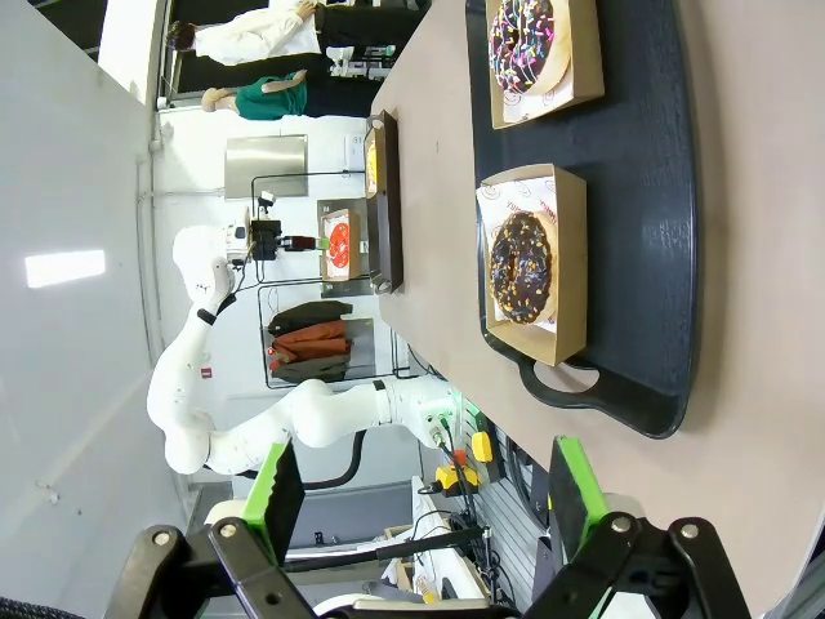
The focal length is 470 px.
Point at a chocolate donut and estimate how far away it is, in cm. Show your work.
Location: (520, 257)
Edges: (521, 213), (521, 323)
Size in pixels = 323 - 213 = 110 px
True size ~ 9.0 cm
Depth = focal length * true size / size in pixels = 470 * 9.0 / 110 = 38.5 cm
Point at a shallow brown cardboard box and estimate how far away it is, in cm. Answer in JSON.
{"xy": [548, 347], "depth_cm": 34.8}
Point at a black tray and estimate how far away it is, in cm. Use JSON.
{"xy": [625, 141], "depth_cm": 26.9}
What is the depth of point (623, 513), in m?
0.09
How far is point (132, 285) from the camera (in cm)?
362.2
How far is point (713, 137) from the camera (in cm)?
20.1
